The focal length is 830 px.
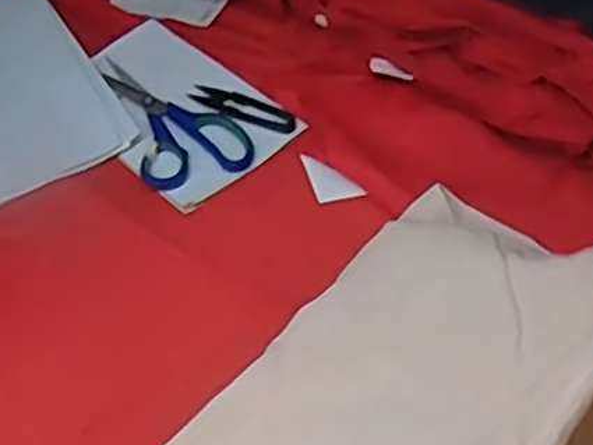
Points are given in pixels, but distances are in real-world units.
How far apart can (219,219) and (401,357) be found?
17.9 centimetres

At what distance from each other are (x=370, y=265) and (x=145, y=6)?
1.257 ft

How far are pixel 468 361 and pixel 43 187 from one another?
1.133 feet

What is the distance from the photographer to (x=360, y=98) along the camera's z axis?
69.3 centimetres

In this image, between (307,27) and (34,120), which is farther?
(307,27)

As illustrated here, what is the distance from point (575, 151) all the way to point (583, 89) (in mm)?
45

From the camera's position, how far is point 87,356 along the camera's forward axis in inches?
21.68

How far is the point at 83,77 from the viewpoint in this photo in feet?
2.299

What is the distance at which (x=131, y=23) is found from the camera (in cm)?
77.8

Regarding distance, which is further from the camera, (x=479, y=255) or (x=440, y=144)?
(x=440, y=144)

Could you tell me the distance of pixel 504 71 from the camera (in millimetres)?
643

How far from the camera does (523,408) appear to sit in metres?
0.466

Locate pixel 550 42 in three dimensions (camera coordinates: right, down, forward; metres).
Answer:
(0.181, -0.128, 0.617)

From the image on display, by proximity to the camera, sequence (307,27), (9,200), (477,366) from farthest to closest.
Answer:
(307,27) → (9,200) → (477,366)

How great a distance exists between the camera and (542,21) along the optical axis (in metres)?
0.621

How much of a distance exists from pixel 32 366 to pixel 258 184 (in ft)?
0.703

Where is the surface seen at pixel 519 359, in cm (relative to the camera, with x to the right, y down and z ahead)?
(12.9, 7.9, 49.0)

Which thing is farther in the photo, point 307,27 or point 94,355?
point 307,27

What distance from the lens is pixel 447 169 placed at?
654 millimetres

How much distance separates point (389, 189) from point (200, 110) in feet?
0.565

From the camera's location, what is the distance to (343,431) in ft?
1.603

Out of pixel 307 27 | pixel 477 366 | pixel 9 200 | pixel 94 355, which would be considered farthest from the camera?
pixel 307 27

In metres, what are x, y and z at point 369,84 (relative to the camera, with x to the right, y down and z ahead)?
(0.059, -0.114, 0.701)
